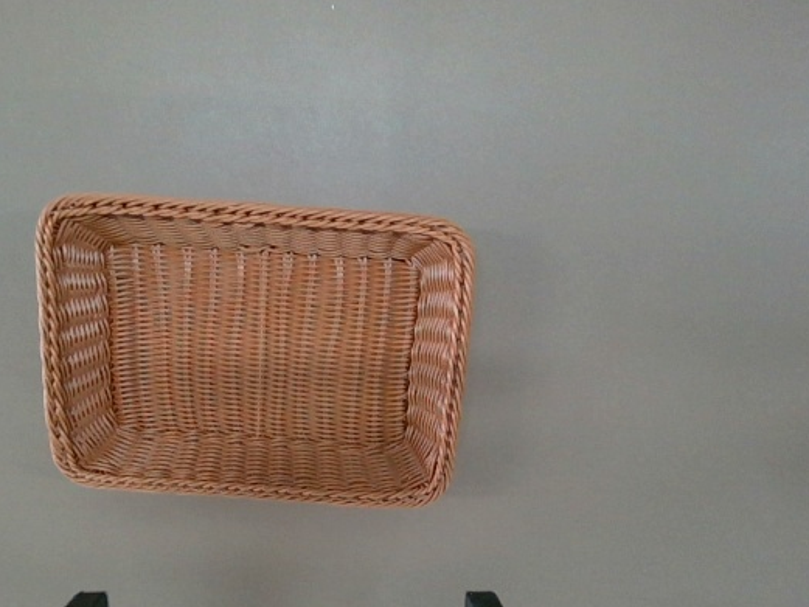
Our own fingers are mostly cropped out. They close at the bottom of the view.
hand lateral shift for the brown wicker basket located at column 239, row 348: left by 6.9 cm
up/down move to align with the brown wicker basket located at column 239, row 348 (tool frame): up by 5.5 cm
